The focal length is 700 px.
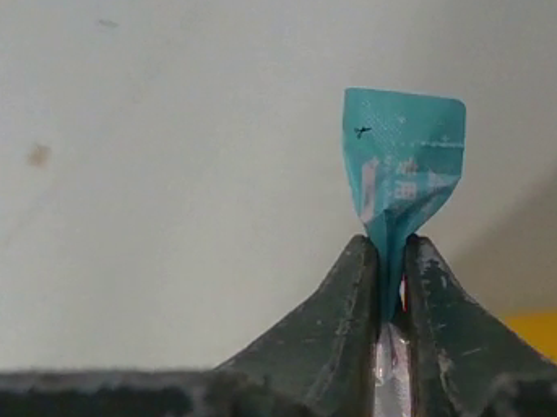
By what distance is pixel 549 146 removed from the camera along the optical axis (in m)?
0.338

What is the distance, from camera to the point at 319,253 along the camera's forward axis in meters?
0.343

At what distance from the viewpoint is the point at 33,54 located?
31.8 centimetres

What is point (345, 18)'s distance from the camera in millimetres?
321

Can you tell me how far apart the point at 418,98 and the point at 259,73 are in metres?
0.198

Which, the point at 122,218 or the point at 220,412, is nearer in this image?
the point at 220,412

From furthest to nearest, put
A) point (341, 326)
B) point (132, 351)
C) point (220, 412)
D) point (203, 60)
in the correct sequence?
point (132, 351), point (203, 60), point (341, 326), point (220, 412)

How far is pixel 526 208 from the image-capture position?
34.4 centimetres

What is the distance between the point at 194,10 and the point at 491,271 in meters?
0.193

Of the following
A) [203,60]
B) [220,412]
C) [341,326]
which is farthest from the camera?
[203,60]

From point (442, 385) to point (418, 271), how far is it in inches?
1.85

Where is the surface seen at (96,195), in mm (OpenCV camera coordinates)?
(-80, -6, 332)

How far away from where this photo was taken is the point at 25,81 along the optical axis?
32.1 centimetres

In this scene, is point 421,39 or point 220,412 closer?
point 220,412

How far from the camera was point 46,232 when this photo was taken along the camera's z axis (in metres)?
0.335

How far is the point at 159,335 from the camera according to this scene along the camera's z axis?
1.140ft

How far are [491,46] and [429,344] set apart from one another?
27.2 cm

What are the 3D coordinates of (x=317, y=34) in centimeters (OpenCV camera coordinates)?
(1.9, -8.1, 32.2)

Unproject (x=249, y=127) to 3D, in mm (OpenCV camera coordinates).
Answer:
(-12, -38, 329)

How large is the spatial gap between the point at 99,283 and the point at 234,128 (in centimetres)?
9.4

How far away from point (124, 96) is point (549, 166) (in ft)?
0.683

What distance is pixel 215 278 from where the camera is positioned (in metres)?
0.343

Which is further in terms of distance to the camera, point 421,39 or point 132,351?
point 132,351
